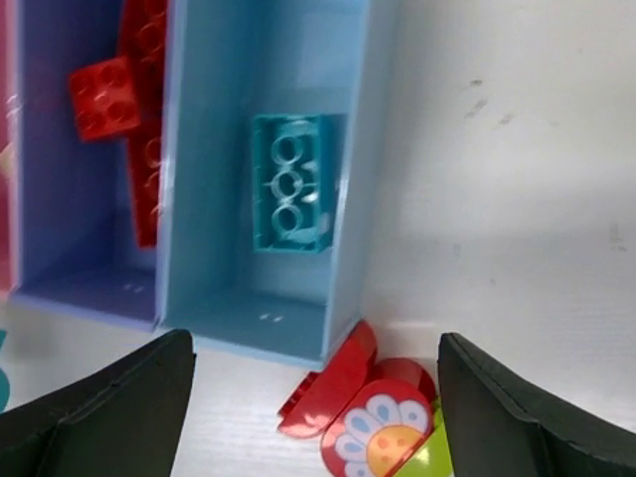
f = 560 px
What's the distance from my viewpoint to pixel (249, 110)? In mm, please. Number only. 281
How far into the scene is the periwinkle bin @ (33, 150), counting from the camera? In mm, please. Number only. 248
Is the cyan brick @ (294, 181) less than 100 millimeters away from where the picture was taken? No.
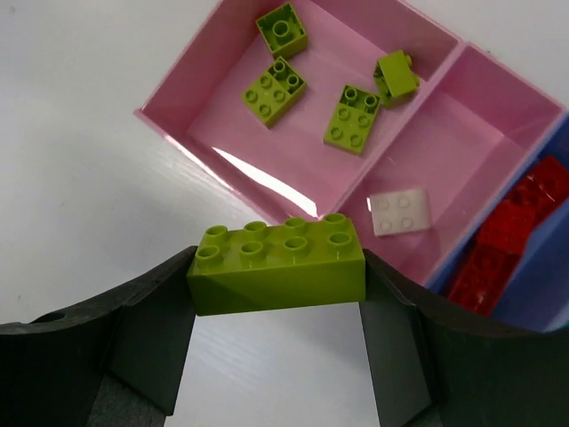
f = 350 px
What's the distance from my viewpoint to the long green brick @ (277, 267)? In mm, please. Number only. 120
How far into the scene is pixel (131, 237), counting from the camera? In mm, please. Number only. 314
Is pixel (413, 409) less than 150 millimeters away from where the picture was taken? Yes.
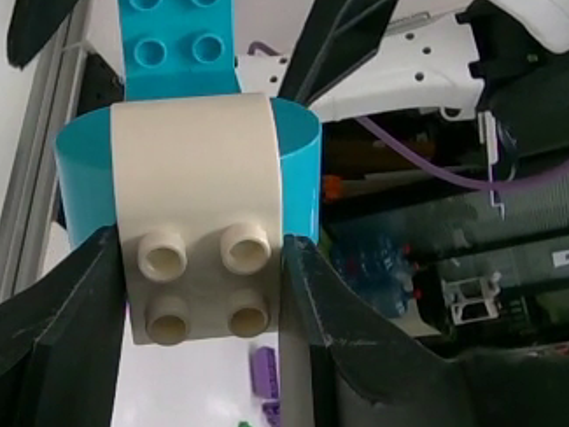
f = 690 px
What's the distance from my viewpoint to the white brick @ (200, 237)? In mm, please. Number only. 133
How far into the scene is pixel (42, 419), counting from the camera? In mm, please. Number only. 82
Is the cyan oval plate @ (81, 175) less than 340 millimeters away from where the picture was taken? Yes.
